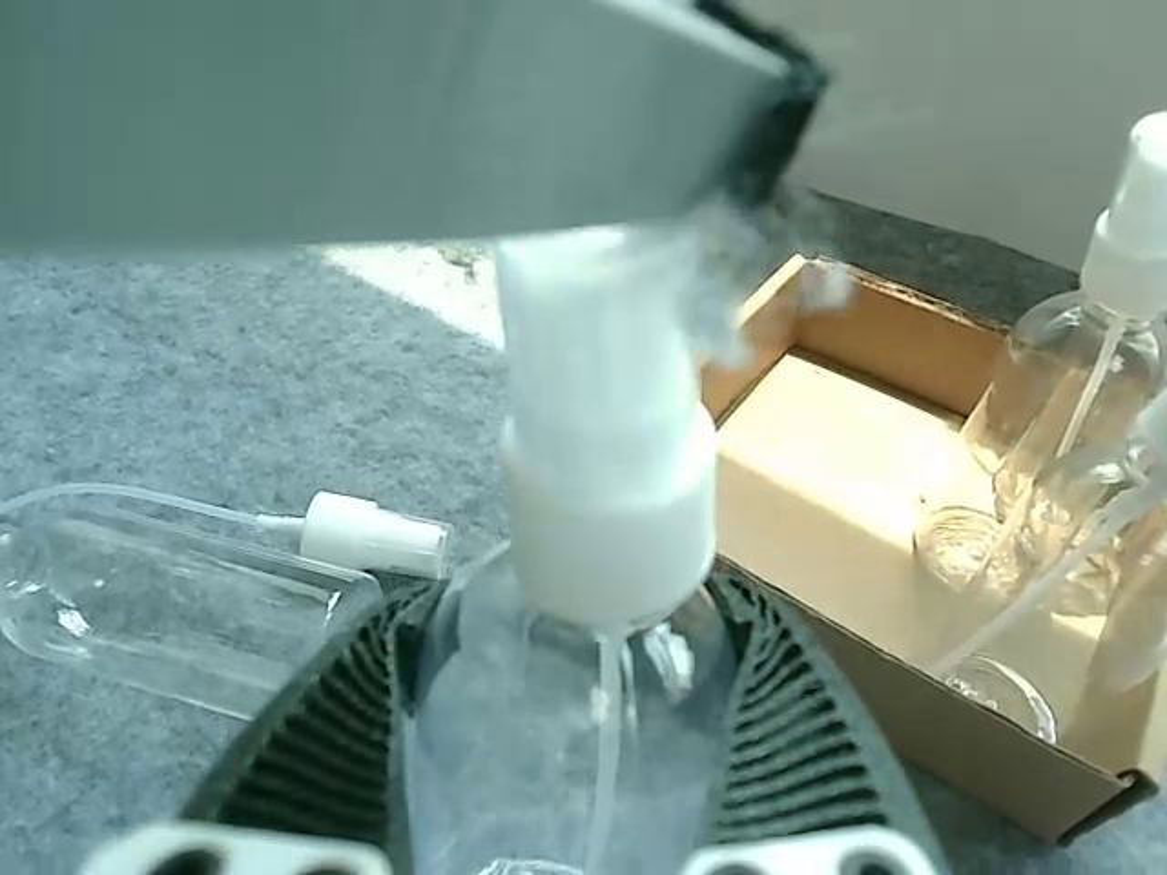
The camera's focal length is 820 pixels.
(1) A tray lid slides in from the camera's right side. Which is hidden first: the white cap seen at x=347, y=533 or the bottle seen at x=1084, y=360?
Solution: the bottle
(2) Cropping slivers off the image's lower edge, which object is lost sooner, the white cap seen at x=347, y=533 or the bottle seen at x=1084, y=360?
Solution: the white cap
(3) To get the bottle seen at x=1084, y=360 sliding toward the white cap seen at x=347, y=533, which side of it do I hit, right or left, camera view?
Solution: right
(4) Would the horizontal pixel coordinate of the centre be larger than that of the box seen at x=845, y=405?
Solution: no
